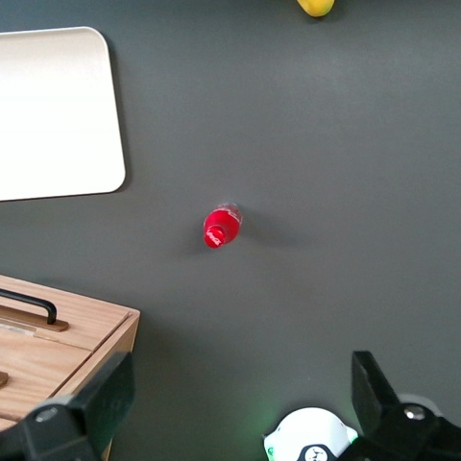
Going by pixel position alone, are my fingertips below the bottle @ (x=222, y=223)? Yes.
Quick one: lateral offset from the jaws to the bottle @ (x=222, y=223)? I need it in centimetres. Left 5.0 cm.
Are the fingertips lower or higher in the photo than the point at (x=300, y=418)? Higher.
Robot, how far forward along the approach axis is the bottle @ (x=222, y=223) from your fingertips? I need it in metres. 0.390 m.
